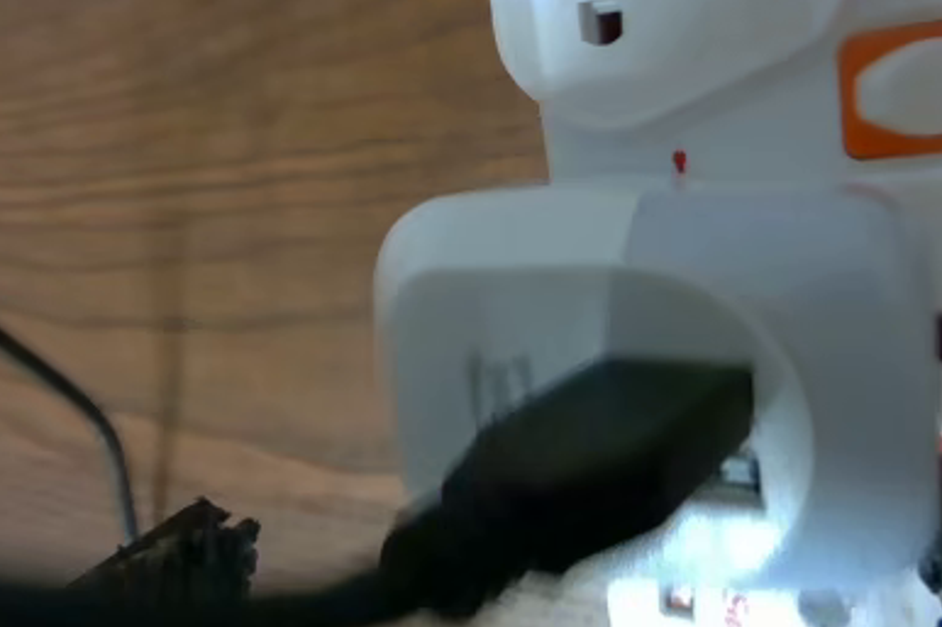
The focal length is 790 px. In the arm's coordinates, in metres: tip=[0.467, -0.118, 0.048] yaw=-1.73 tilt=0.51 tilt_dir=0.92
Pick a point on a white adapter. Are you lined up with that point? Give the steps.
White adapter: at (540, 279)
Spot straight below the gripper: (688, 395)
Offset right in the image ≈ 0.001 m
Offset up in the image ≈ 0.035 m
Image right, in the arm's axes = (cos(yaw), sin(yaw)) = (cos(-1.73), sin(-1.73)) = (-0.159, -0.987)
Image up, in the arm's axes = (-sin(yaw), cos(yaw)) = (0.987, -0.159)
Move = offset right * image right + offset up * image up = 0.001 * (-0.159, -0.987) + 0.035 * (0.987, -0.159) = (0.034, -0.007) m
Target = tip + move = (0.467, -0.118) + (0.034, -0.007) = (0.501, -0.125) m
Length of the move = sqrt(0.034^2 + (-0.007)^2) = 0.035 m
Lined up (within 0.02 m)? 0.035 >= 0.02, so no
